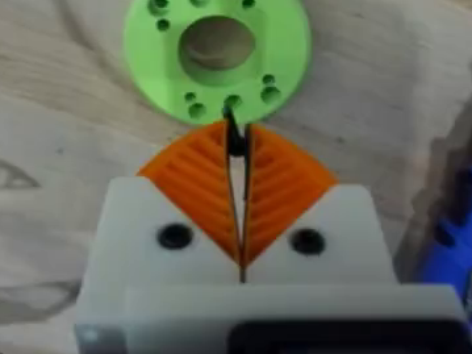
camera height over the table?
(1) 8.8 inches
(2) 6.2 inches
1
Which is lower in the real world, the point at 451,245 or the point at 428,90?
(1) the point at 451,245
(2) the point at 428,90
2
